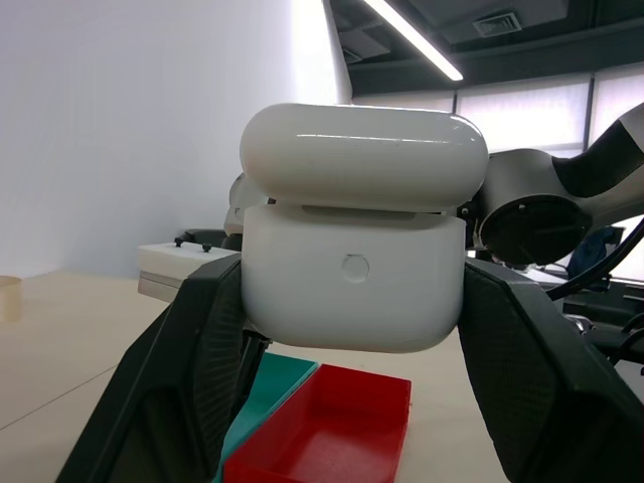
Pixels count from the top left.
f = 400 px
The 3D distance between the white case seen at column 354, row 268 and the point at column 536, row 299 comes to 35 mm.
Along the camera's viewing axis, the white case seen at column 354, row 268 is 84 mm out.
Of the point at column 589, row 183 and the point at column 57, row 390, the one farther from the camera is the point at column 57, row 390.
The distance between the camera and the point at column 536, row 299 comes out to 71 mm.
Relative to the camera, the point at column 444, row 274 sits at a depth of 84 mm.
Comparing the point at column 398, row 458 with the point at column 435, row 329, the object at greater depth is the point at column 398, row 458.
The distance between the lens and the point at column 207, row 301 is 73 mm.
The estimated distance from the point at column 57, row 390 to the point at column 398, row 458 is 302 mm.
